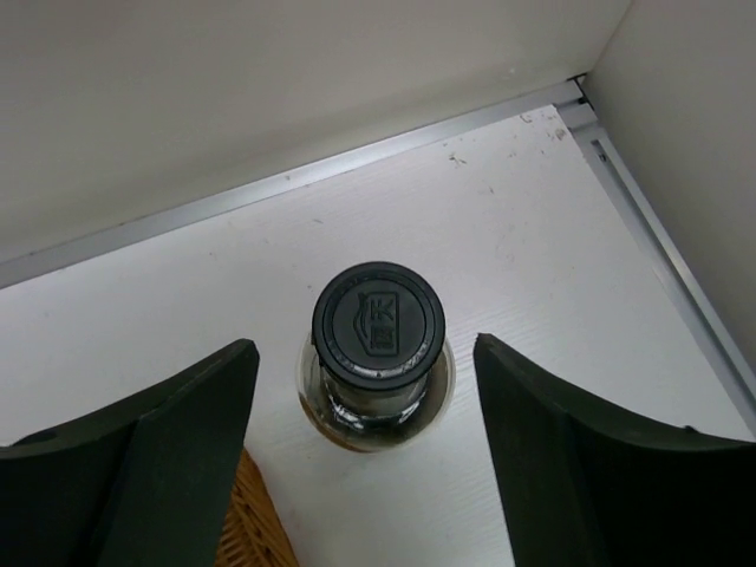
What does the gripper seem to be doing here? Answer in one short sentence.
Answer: It seems to be lining up its open jaws to grasp a bottle.
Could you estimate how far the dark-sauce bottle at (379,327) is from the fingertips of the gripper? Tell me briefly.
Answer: Measured at the fingertips, my distance to the dark-sauce bottle at (379,327) is 0.036 meters.
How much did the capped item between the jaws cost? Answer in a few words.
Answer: Can't tell from the photo.
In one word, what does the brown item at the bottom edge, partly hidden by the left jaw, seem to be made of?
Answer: Wicker
